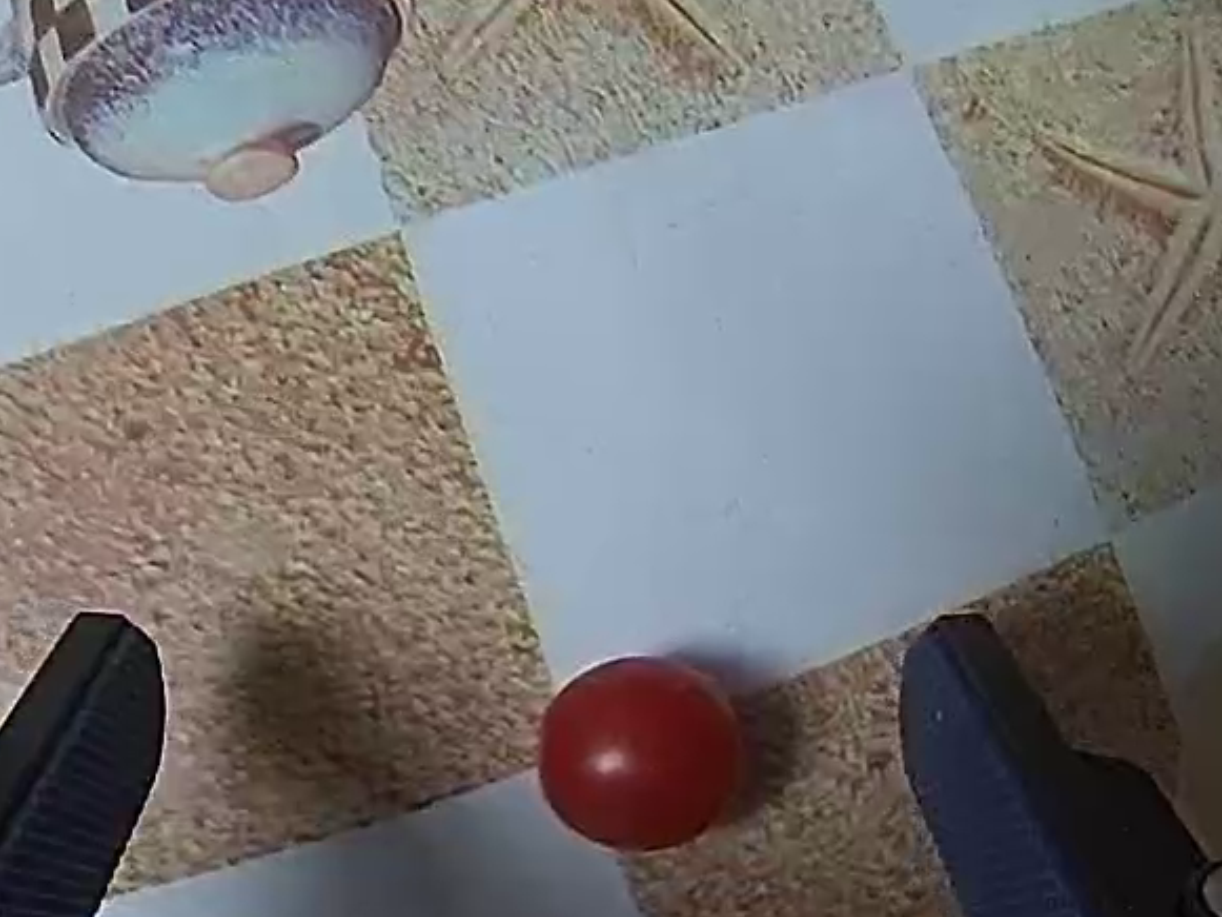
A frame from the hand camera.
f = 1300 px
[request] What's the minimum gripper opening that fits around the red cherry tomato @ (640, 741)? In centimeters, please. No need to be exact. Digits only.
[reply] 2
